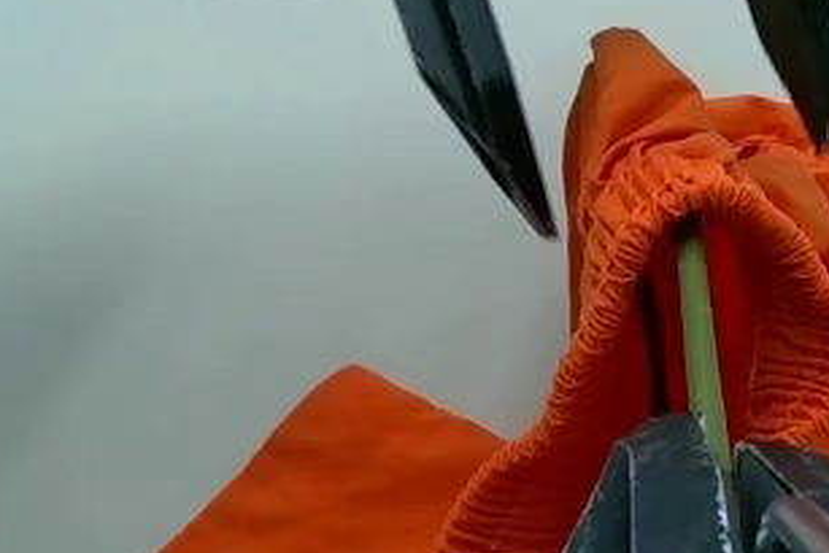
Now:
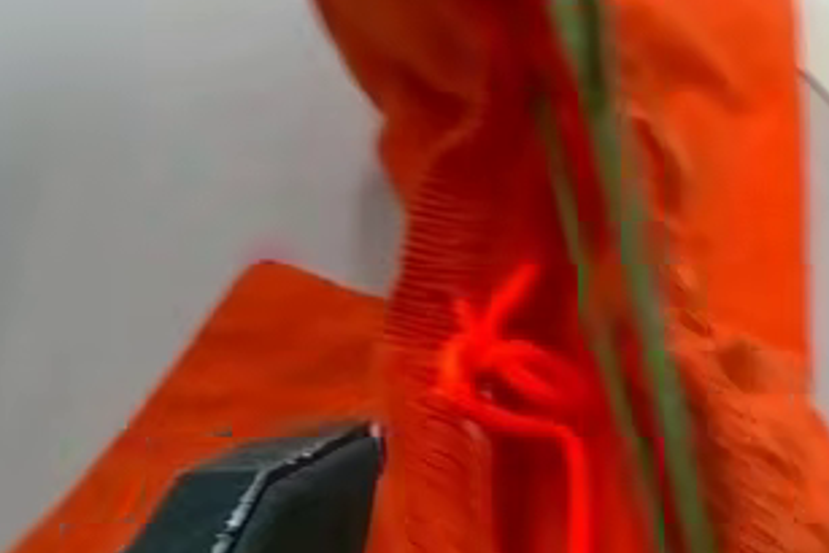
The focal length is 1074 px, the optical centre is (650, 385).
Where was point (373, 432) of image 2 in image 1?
on the gripper
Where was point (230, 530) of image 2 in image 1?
on the gripper
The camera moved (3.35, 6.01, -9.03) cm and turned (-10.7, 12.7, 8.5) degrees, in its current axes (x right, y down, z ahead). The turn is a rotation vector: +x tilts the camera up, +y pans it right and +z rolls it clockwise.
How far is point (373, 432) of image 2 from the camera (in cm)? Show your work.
Match in image 1: it moves with the camera, so can't triangulate
Estimated depth ≈ 10.1 cm
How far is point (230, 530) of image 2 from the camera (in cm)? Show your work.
Match in image 1: it moves with the camera, so can't triangulate
Estimated depth ≈ 7.1 cm
